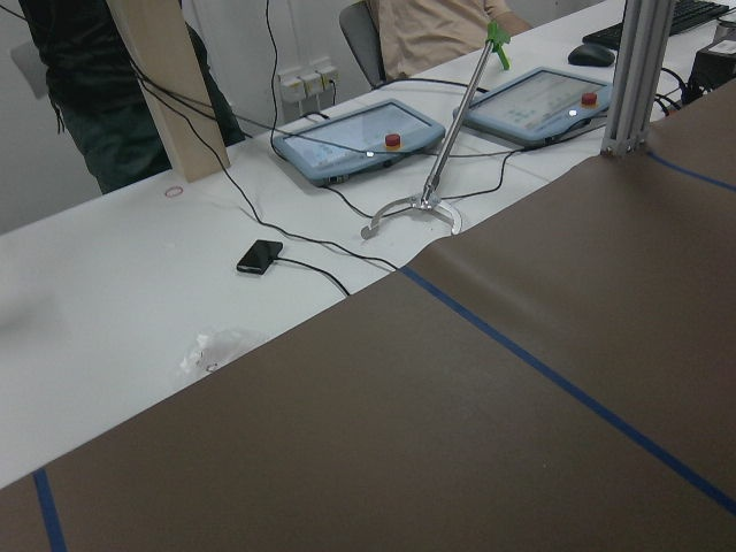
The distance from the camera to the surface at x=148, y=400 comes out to 64cm.
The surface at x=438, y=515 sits 39cm from the camera.
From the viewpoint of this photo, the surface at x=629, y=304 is 53cm away.
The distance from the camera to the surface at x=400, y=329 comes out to 54cm.
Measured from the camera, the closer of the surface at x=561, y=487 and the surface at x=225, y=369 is the surface at x=561, y=487.
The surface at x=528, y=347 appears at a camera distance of 51cm.
